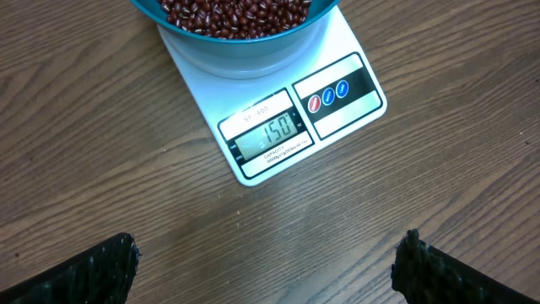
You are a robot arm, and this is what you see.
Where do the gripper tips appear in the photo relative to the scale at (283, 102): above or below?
In the photo, the gripper tips are below the scale at (283, 102).
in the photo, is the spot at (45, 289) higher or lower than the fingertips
In the photo, the spot at (45, 289) appears lower than the fingertips.
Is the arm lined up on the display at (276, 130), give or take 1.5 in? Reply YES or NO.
YES
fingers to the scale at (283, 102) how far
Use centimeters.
The scale at (283, 102) is 16.1 cm away.
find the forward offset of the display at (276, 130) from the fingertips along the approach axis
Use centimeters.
15.0 cm more.
